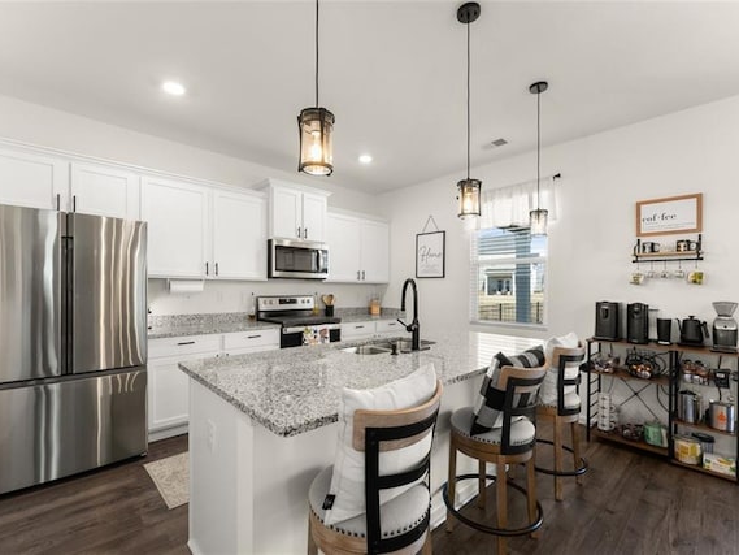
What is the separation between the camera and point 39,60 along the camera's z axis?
233 cm

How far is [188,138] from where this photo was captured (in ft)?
11.7

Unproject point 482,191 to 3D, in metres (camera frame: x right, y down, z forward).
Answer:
(1.34, -1.02, 4.32)

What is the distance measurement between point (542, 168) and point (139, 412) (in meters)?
4.33

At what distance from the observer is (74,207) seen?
9.38ft

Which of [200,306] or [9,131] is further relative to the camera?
[200,306]

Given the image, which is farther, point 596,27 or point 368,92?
point 368,92

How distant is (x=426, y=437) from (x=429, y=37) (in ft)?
7.01

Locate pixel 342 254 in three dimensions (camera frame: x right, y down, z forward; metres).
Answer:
(-0.37, -0.31, 4.88)

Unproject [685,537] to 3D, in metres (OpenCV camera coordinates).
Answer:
(1.68, 1.38, 1.94)

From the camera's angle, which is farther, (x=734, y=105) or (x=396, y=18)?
(x=734, y=105)

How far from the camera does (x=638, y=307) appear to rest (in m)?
3.05

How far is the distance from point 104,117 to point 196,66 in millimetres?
1369

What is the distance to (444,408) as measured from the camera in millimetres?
2121

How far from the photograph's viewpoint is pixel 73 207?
2853 mm

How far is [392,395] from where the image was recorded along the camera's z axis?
115 centimetres

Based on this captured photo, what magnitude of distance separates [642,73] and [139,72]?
3410mm

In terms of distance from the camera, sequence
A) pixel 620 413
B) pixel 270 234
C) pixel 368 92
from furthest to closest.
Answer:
1. pixel 270 234
2. pixel 620 413
3. pixel 368 92

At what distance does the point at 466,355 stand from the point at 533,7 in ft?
6.32

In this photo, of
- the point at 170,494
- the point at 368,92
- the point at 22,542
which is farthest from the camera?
the point at 368,92

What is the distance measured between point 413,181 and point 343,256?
4.66 feet

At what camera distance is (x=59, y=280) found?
2.41 meters

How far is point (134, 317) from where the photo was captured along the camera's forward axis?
273 centimetres
